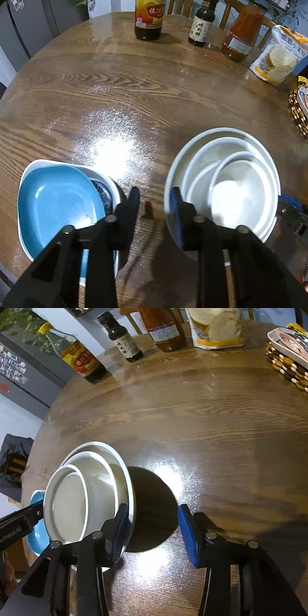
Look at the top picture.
Operator: closer to camera: the white rounded-square dish at x=39, y=163 or the surface at x=48, y=92?
Robot: Looks like the white rounded-square dish at x=39, y=163.
Operator: Figure out the depth difference between the surface at x=55, y=183 and the closer surface at x=188, y=205
I need it in centimeters.
Robot: It's 5.4 centimeters farther away.
Operator: In this image, which is closer: the surface at x=278, y=171 or the blue dish at x=58, y=201?
Robot: The blue dish at x=58, y=201, it seems.
Operator: is the surface at x=149, y=208 behind the surface at x=182, y=89 depth-wise
Reply YES or NO.
Robot: NO.
